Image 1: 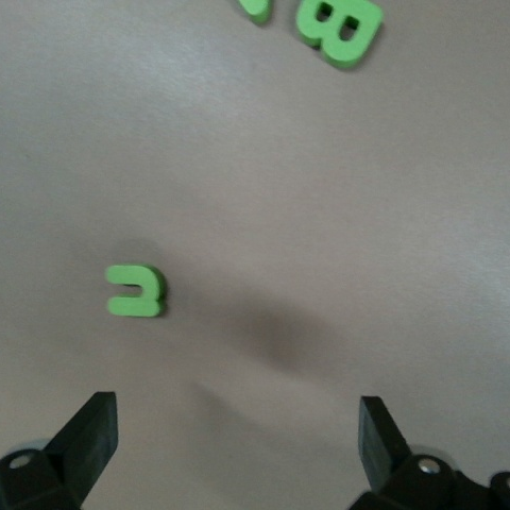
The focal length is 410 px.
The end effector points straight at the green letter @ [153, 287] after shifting four centimetres left and five centimetres up.
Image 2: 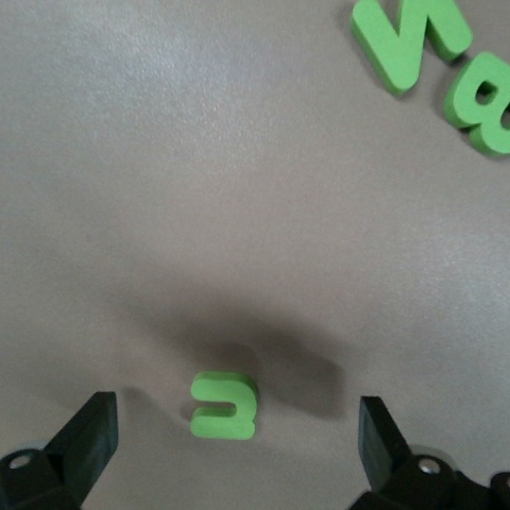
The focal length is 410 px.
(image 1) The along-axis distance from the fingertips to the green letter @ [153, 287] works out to two centimetres.
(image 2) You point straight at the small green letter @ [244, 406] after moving zero centimetres right and one centimetre up.
